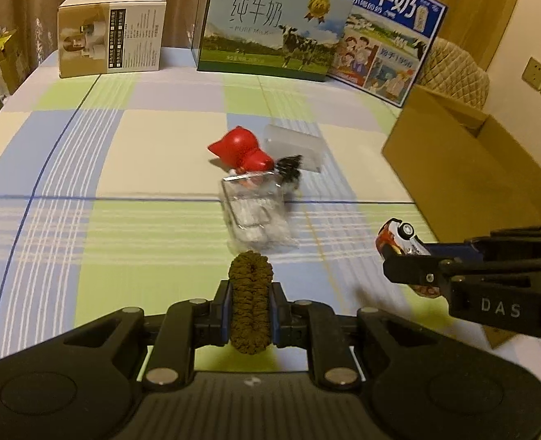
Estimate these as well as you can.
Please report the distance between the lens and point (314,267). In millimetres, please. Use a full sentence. From the viewpoint of this photo, point (314,267) is 278 millimetres away.
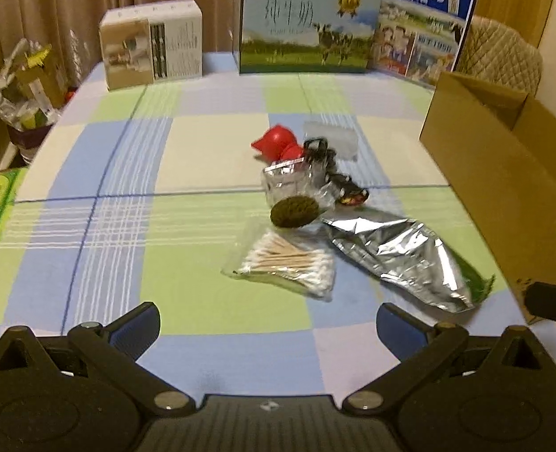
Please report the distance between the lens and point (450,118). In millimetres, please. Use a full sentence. From the viewpoint of this photo, point (450,118) is 401 millimetres away.
